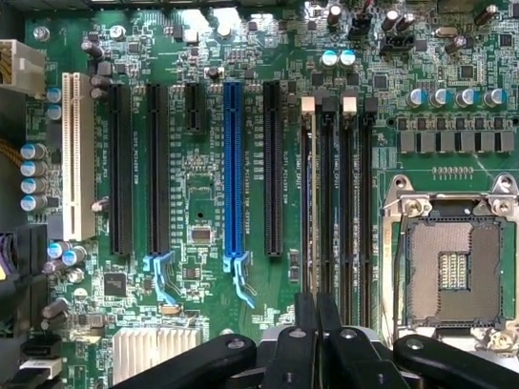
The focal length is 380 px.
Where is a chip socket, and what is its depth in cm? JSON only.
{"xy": [452, 291], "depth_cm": 19.8}
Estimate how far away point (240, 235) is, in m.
0.196
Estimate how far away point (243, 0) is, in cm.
19.5
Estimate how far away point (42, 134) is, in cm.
20.2
